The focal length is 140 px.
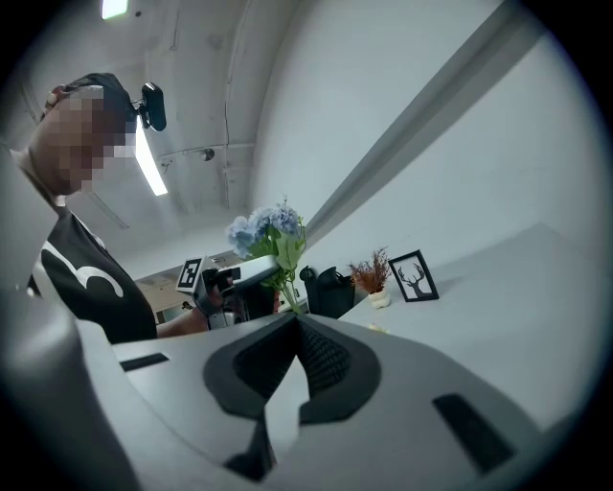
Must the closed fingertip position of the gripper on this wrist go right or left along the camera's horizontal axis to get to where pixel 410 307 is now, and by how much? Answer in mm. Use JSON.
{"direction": "right", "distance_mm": 437}

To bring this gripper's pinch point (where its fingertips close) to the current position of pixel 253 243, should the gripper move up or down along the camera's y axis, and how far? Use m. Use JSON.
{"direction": "up", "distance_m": 0.056}

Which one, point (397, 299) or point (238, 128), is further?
point (238, 128)

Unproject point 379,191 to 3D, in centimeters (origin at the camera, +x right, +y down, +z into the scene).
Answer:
(48.7, -33.1, 80.4)

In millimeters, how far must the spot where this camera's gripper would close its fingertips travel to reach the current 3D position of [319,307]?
1417

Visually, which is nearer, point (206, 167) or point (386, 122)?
point (386, 122)

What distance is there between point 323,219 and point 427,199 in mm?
854

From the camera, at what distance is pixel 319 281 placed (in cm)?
129.4

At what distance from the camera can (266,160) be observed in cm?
166.6

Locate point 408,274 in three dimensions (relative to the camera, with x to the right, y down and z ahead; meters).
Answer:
(0.422, 0.118, 0.488)

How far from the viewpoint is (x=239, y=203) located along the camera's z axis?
9.969ft

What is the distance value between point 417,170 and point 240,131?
2.05 m

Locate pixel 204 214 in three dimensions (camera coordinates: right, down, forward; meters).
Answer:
(-2.109, -0.663, 2.790)

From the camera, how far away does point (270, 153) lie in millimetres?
1535

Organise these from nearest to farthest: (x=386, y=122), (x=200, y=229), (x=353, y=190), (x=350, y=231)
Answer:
(x=386, y=122) → (x=353, y=190) → (x=350, y=231) → (x=200, y=229)

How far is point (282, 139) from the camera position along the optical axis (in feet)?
4.11

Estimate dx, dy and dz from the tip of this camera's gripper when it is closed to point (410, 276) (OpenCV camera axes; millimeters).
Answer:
(435, 72, 376)

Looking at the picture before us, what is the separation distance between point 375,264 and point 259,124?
2.13m

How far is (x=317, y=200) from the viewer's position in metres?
1.11

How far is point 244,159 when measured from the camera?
6.676 feet

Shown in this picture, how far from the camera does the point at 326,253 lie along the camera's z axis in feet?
4.79

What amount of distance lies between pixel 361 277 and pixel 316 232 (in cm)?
89.0

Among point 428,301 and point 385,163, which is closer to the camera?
point 428,301

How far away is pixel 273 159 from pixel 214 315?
172.9 centimetres

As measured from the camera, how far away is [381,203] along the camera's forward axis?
2.682 feet

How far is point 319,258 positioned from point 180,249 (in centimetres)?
270.0

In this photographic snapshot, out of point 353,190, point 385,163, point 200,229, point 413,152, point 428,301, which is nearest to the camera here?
point 428,301
